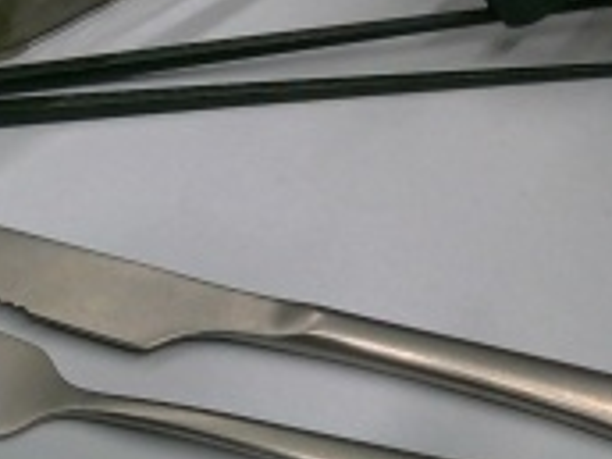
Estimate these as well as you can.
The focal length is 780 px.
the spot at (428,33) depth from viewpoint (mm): 275
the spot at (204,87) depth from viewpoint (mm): 226
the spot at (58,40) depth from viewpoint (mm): 234
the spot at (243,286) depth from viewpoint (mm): 183
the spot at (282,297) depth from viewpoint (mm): 184
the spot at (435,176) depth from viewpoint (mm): 223
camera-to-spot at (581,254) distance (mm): 211
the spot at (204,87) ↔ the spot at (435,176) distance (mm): 72
